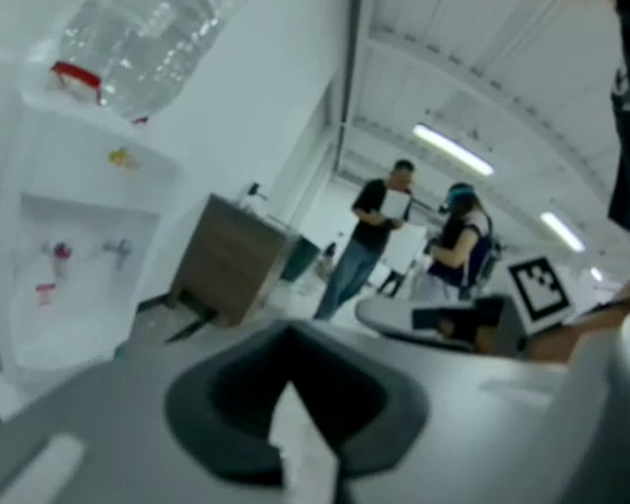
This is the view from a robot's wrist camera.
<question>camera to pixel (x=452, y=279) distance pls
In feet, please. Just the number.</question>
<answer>4.1</answer>
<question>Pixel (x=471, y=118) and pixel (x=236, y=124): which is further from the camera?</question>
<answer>pixel (x=471, y=118)</answer>
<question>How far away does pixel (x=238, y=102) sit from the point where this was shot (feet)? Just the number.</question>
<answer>2.7</answer>
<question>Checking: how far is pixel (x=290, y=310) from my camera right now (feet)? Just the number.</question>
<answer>6.9</answer>
